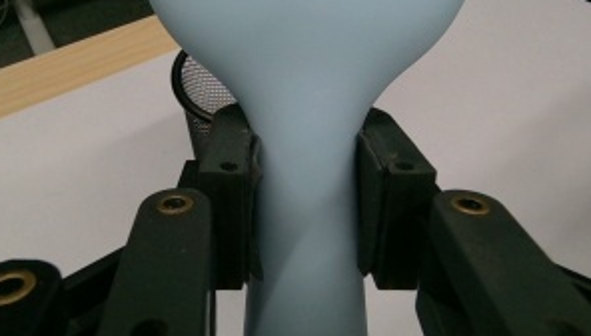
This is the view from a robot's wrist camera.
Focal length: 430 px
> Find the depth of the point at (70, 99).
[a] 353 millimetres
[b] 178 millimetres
[a]
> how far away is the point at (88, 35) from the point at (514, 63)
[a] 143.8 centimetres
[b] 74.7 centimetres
[a]
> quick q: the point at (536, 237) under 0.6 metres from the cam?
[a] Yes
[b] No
[a]
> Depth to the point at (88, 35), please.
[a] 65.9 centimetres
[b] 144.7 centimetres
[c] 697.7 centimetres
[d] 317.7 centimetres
[b]
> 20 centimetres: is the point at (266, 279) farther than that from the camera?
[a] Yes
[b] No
[b]
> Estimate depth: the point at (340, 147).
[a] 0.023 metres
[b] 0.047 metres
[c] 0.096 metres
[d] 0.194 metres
[c]
